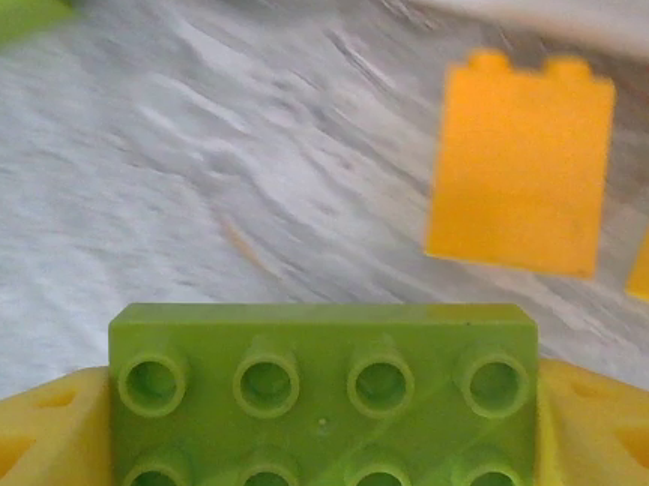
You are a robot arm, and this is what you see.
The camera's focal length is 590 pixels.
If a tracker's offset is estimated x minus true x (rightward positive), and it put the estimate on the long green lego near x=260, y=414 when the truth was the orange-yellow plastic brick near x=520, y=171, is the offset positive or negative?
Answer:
negative
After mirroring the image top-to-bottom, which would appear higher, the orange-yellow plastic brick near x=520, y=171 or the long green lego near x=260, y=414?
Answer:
the long green lego
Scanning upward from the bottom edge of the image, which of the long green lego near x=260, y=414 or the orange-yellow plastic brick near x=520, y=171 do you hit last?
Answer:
the orange-yellow plastic brick
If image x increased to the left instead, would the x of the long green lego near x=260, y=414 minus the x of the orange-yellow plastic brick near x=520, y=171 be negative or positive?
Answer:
positive
